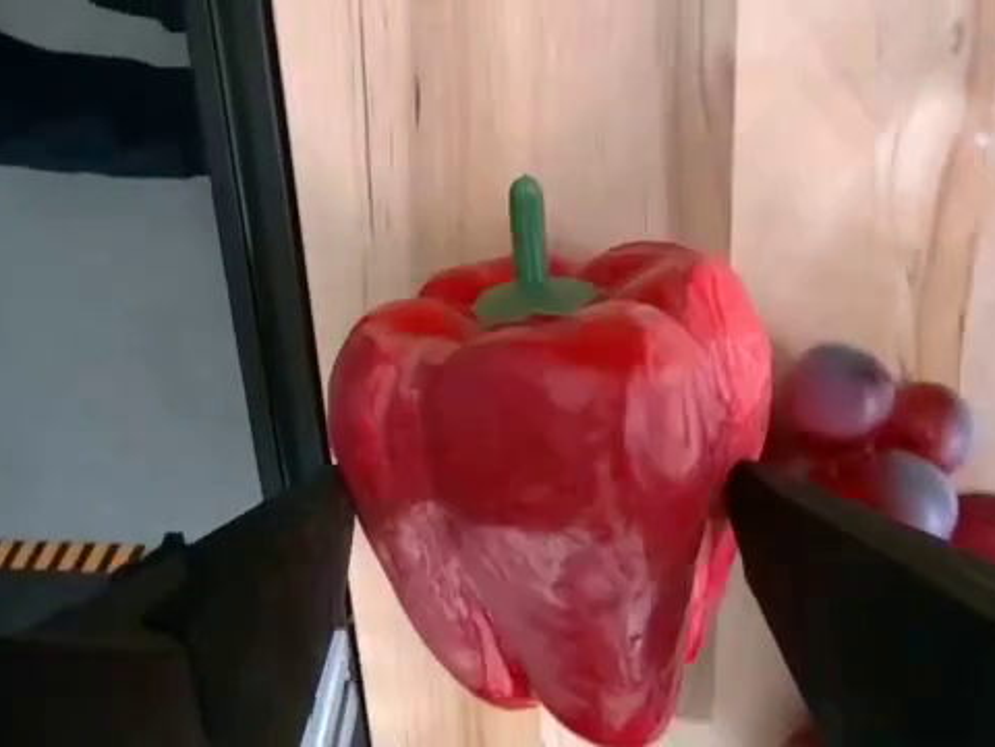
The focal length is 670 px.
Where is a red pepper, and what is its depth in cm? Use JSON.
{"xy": [552, 391], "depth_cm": 8.4}
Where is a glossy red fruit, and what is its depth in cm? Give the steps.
Location: (925, 428)
Endpoints: (892, 409), (970, 437)
Size in the image = √((970 − 892)² + (437 − 409)²) = 83 px
True size ≈ 1.5 cm
Distance from the camera = focal length × true size / size in the image = 670 × 1.5 / 83 = 12.1 cm
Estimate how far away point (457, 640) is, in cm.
10.2
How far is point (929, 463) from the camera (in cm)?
12.0
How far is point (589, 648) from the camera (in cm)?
9.5
